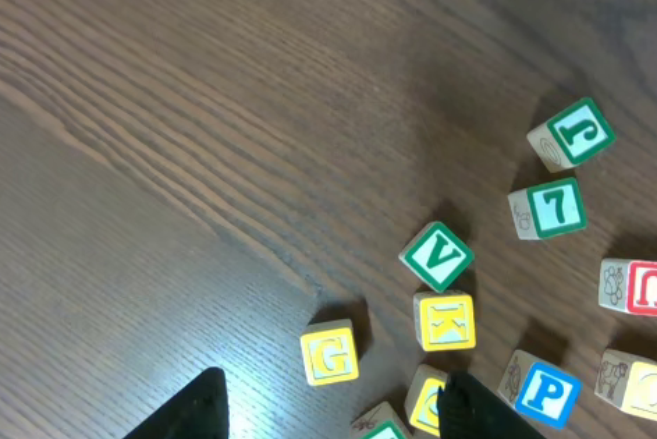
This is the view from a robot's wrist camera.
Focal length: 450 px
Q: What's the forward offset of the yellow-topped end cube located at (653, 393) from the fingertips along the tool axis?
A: ~11.6cm
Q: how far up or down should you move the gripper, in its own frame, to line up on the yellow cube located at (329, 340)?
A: 9.7cm down
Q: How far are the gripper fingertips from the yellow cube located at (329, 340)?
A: ~16.7cm
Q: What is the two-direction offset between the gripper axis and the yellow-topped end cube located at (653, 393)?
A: 18.2cm right / 11.8cm down
